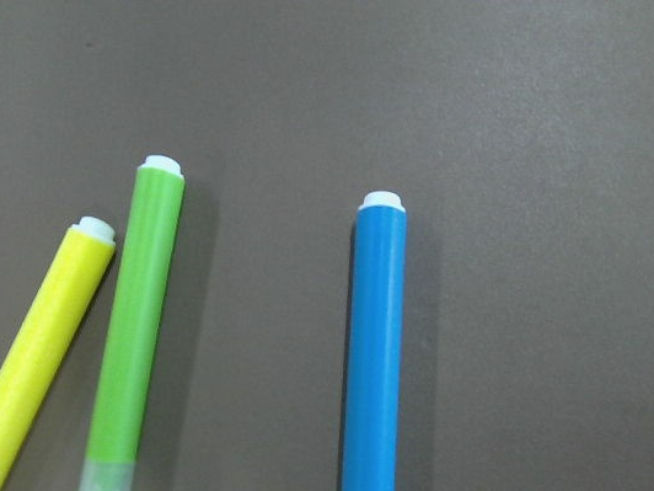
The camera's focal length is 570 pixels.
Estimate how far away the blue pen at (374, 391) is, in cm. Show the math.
Physical size ≈ 1.5 cm
Edge pixels: (347, 390), (397, 393)
Size in the image = √((397 - 347)² + (393 - 390)²) = 50 px
Distance = focal length × physical size / size in the image = 570 × 1.5 / 50 = 17.1 cm
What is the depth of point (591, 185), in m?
0.186
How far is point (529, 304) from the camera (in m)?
0.181
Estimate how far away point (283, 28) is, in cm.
20.4
